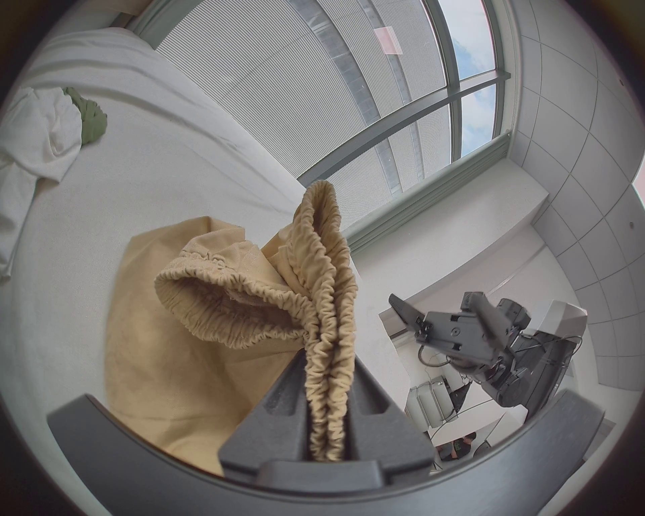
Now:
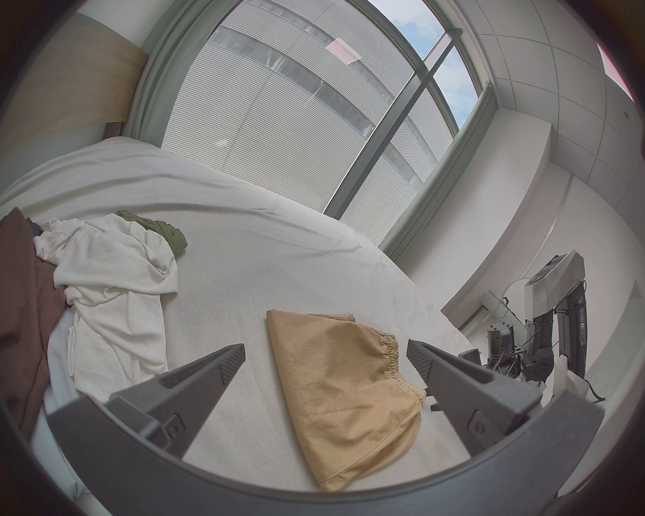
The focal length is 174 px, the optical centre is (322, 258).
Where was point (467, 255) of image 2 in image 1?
[418, 273]
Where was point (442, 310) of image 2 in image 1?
[380, 315]
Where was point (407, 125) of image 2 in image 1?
[411, 130]
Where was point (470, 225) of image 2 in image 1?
[432, 248]
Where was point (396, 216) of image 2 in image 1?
[366, 212]
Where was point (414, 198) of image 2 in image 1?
[389, 201]
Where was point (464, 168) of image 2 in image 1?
[447, 194]
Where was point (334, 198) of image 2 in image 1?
[311, 169]
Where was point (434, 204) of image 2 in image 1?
[406, 215]
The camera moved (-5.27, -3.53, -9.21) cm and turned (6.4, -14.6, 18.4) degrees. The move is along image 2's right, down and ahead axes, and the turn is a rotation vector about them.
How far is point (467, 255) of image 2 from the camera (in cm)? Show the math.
In image 1: (418, 273)
Lens distortion: too large to triangulate
Estimated depth ~ 148.7 cm
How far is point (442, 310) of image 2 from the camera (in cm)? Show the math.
In image 1: (380, 315)
Lens distortion: too large to triangulate
Estimated depth ~ 164.2 cm
